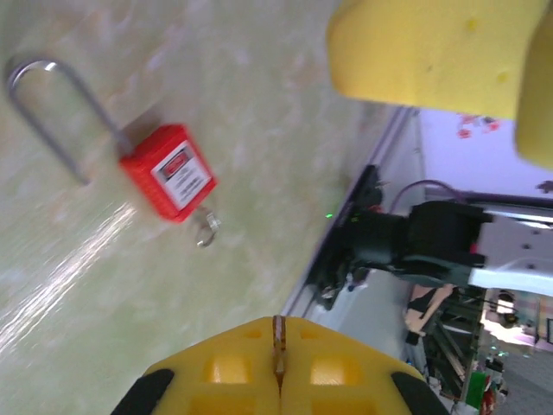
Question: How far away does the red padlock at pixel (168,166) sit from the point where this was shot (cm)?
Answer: around 18.8 cm

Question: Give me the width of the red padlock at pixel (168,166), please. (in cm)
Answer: around 4.1 cm

